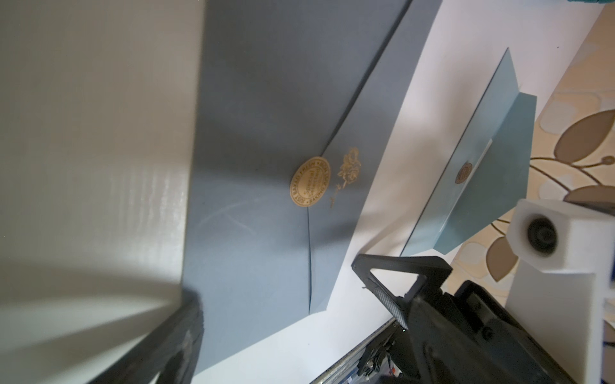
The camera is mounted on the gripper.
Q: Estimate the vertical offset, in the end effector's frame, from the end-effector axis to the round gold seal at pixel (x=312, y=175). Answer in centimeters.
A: up by 4
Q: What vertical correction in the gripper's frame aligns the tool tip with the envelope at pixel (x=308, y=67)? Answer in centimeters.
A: up by 9
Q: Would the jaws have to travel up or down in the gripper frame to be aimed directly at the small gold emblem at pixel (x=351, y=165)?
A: up
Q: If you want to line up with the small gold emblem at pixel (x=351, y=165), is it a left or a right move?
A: right
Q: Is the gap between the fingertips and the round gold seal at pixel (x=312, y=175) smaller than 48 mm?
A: no
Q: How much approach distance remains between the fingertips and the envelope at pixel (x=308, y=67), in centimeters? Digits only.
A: 3
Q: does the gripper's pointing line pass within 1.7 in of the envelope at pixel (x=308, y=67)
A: no
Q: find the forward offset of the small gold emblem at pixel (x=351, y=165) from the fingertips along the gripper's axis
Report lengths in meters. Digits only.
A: 0.06
